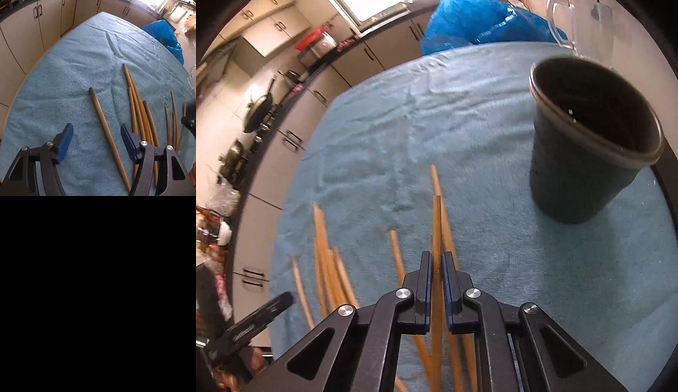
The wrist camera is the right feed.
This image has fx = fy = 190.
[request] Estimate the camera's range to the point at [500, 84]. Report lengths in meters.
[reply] 0.201 meters
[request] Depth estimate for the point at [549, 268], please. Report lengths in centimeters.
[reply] 11.6 centimeters
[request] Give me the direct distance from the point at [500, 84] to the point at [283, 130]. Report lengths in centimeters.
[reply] 112.2 centimeters
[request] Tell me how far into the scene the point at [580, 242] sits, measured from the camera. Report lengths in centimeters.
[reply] 11.1 centimeters
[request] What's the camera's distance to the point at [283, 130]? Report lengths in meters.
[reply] 0.726 meters
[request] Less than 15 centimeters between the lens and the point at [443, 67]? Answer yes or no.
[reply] no
